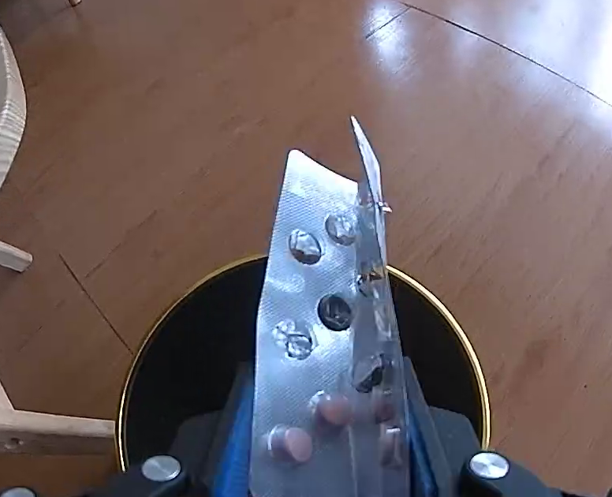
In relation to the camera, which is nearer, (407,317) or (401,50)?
(407,317)

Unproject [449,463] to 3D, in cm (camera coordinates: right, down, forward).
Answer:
(2.6, 3.9, 7.9)

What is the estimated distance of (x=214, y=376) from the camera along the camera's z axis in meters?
0.409

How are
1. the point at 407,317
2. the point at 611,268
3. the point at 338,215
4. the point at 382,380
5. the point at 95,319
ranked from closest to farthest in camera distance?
the point at 382,380, the point at 338,215, the point at 407,317, the point at 611,268, the point at 95,319

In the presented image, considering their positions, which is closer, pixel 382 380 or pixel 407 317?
pixel 382 380

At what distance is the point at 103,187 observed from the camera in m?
0.762

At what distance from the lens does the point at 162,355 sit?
0.335 meters

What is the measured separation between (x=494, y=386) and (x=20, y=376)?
2.136 ft

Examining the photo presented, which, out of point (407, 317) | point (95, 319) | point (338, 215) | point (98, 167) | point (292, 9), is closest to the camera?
point (338, 215)

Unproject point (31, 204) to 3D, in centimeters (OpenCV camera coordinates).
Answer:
(-50.1, -8.2, 77.9)

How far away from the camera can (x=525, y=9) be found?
2.771 ft

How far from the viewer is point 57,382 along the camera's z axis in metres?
0.597

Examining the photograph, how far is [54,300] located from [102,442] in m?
0.287

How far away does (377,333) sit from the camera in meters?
0.104

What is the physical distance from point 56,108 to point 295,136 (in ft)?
1.844

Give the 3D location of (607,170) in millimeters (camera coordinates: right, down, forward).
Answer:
(457, -123, 626)

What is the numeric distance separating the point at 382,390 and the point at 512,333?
1.644ft

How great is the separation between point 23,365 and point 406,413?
70.3cm

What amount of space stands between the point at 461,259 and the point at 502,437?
0.755 ft

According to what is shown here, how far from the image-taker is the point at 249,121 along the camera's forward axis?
77.9 centimetres

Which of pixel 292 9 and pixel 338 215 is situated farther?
pixel 292 9

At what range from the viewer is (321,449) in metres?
0.095

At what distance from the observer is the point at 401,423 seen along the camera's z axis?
0.307 ft
